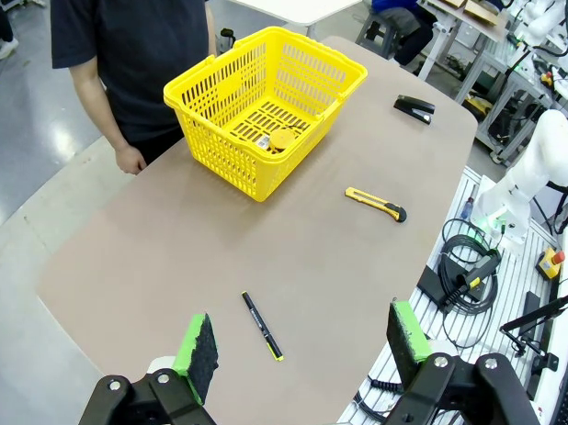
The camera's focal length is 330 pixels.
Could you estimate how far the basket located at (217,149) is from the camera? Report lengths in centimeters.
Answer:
Estimated at 57.4cm.
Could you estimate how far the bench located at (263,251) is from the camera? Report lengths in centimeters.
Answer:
Estimated at 61.5cm.
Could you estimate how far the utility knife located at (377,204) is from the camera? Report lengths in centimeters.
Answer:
Estimated at 70.1cm.
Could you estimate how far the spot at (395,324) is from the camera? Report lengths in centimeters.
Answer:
Estimated at 12.2cm.
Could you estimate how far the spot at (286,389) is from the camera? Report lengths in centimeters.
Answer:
Estimated at 49.5cm.
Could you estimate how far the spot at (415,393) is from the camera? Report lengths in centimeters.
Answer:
Estimated at 7.8cm.
